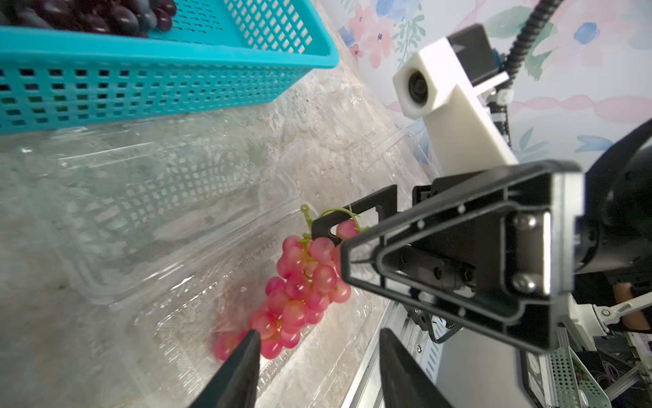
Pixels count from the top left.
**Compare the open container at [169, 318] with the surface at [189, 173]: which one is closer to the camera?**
open container at [169, 318]

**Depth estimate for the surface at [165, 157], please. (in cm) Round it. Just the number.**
21

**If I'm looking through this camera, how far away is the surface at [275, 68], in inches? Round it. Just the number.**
9

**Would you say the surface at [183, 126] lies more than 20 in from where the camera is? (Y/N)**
N

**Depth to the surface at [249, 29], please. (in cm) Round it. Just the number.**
31

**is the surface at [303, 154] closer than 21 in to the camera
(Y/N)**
Y

